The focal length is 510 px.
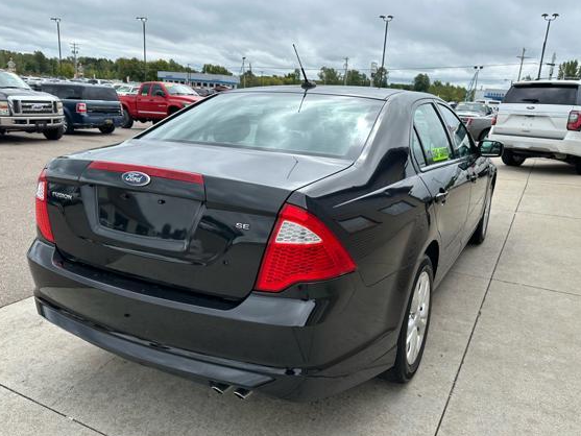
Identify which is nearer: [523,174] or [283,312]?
[283,312]

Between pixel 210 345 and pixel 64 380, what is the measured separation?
125 centimetres

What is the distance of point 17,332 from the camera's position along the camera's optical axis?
3.30m

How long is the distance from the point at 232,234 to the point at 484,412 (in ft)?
5.47

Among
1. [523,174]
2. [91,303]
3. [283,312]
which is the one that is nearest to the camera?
[283,312]

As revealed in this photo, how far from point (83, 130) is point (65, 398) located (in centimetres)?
1816

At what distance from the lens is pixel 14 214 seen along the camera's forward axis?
238 inches

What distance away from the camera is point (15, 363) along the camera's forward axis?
2947mm

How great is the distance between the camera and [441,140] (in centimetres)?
365

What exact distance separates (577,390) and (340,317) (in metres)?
1.73

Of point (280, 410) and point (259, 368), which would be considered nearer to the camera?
point (259, 368)

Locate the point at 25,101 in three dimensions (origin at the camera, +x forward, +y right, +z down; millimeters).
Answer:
(12813, -6446, -2828)

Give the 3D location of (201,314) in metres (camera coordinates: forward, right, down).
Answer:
(2.02, -0.35, 0.38)

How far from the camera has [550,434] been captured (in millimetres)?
2438

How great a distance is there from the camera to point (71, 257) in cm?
246

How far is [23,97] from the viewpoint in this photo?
12.7 metres

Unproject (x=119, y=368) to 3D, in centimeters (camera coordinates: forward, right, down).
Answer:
(294, -97, 86)

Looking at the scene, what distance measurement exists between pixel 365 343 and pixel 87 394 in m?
1.52

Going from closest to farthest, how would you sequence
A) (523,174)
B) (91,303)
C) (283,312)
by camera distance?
(283,312)
(91,303)
(523,174)

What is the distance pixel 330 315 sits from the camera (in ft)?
6.48

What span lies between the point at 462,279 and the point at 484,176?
102cm

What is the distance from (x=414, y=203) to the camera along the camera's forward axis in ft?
8.64
